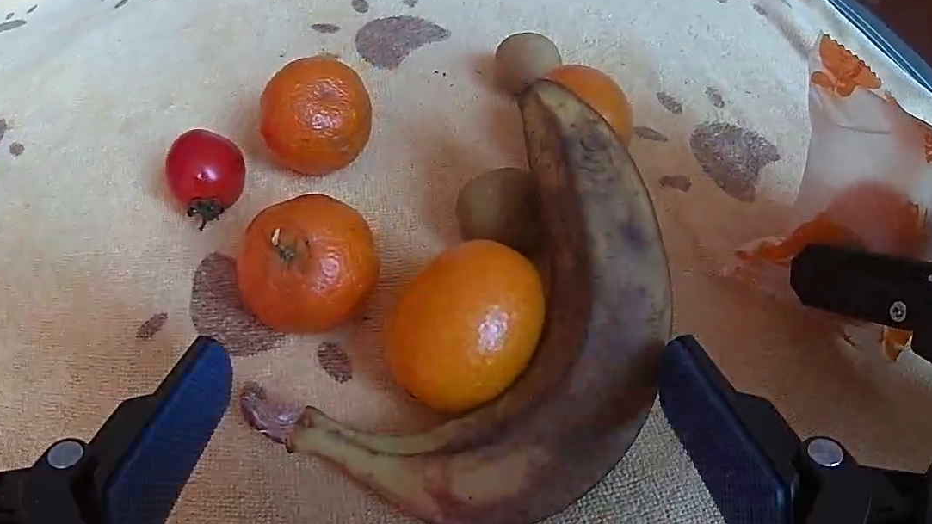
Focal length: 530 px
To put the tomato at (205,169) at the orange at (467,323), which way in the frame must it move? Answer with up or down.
Down

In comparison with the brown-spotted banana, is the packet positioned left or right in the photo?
Right

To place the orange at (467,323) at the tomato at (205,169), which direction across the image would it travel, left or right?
Left

